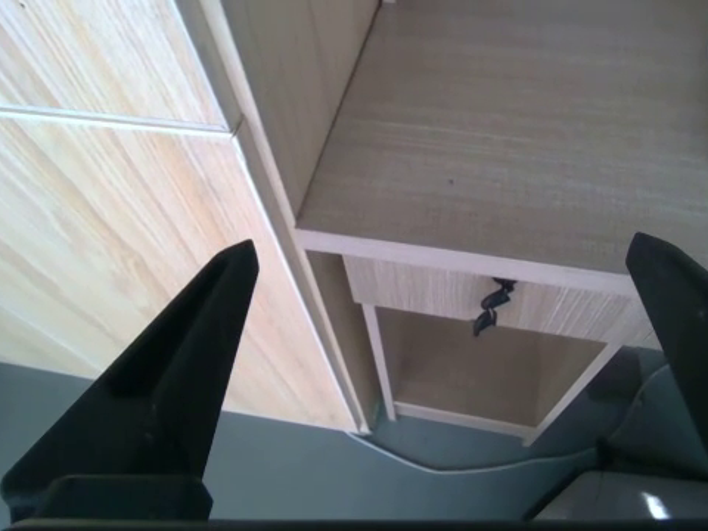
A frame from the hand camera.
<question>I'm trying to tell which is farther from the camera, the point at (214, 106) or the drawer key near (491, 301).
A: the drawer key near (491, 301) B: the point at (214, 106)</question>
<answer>A</answer>
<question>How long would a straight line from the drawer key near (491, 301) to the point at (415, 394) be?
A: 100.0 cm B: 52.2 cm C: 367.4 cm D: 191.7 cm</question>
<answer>B</answer>
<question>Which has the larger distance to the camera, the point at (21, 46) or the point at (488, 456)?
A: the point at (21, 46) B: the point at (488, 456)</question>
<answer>B</answer>
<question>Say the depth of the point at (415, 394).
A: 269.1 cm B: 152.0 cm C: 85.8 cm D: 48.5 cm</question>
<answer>C</answer>
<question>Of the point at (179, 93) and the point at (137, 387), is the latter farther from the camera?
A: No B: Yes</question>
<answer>A</answer>
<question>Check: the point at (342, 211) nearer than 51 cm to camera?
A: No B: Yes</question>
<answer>B</answer>
